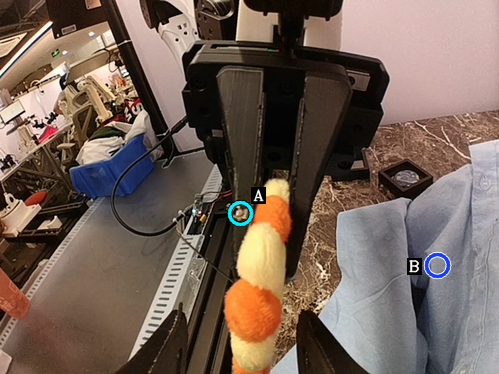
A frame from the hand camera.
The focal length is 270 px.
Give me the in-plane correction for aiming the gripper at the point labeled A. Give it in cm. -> left 0.1, then up 4.4
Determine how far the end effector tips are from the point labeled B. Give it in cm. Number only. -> 18.3
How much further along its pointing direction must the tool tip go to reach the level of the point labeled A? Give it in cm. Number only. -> 1.0
